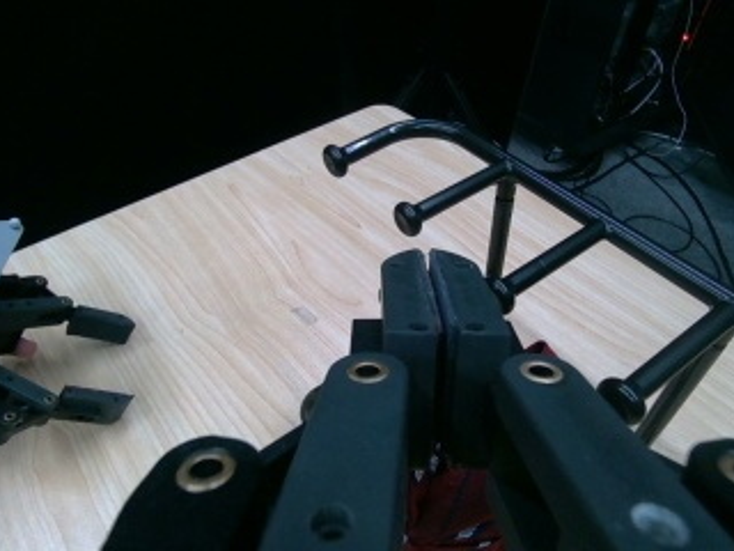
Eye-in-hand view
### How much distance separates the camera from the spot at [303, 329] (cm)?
37.8 centimeters

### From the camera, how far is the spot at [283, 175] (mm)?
522 millimeters

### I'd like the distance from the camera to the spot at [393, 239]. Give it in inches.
17.6 inches

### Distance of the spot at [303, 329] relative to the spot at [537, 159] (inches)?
55.3 inches

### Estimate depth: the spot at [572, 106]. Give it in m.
1.419 meters

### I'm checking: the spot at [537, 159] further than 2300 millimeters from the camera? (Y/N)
N

